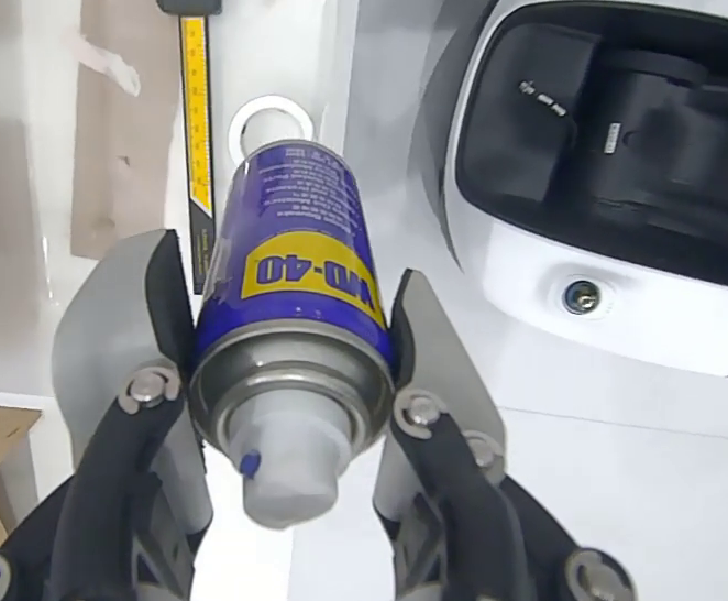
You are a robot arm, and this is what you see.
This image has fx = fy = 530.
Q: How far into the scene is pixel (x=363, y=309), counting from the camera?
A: approximately 114mm
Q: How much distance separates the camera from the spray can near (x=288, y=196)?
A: approximately 141mm
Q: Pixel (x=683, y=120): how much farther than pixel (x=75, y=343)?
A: approximately 630mm
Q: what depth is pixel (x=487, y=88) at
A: approximately 758mm
